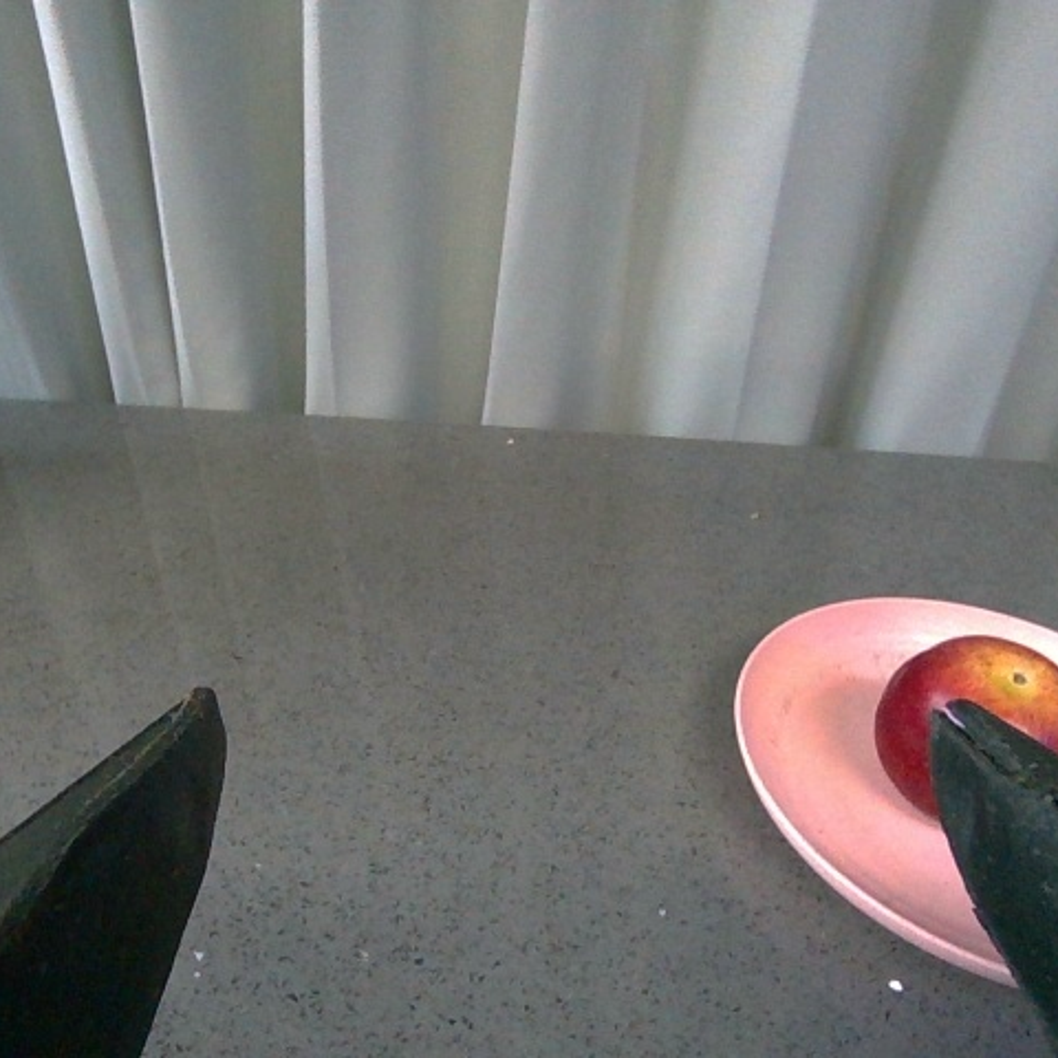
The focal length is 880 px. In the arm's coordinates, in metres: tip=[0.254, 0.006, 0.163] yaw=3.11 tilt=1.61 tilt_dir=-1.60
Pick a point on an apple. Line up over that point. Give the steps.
Apple: pixel (1006, 677)
Spot straight below the gripper: below the picture
Error right in the picture ≈ 0.210 m
Error up in the picture ≈ 0.215 m
Picture right, in the arm's axes = (cos(yaw), sin(yaw)) = (cos(3.11), sin(3.11)) = (-1.000, 0.032)
Picture up, in the arm's axes = (-sin(yaw), cos(yaw)) = (-0.032, -1.000)
Move = error right · picture right + error up · picture up = 0.210 · (-1.000, 0.032) + 0.215 · (-0.032, -1.000) = (-0.217, -0.208) m
New position = tip + move = (0.254, 0.006) + (-0.217, -0.208) = (0.037, -0.202) m
Length of the move = √((-0.217)² + (-0.208)²) = 0.301 m
Already lined up (within 0.02 m)? 0.301 ≥ 0.02, so no
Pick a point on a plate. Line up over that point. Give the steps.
Plate: pixel (814, 677)
Spot straight below the gripper: below the picture
Error right in the picture ≈ 0.169 m
Error up in the picture ≈ 0.295 m
Picture right, in the arm's axes = (cos(yaw), sin(yaw)) = (cos(3.11), sin(3.11)) = (-1.000, 0.032)
Picture up, in the arm's axes = (-sin(yaw), cos(yaw)) = (-0.032, -1.000)
Move = error right · picture right + error up · picture up = 0.169 · (-1.000, 0.032) + 0.295 · (-0.032, -1.000) = (-0.178, -0.290) m
New position = tip + move = (0.254, 0.006) + (-0.178, -0.290) = (0.076, -0.284) m
Length of the move = √((-0.178)² + (-0.290)²) = 0.340 m
Already lined up (within 0.02 m)? 0.340 ≥ 0.02, so no
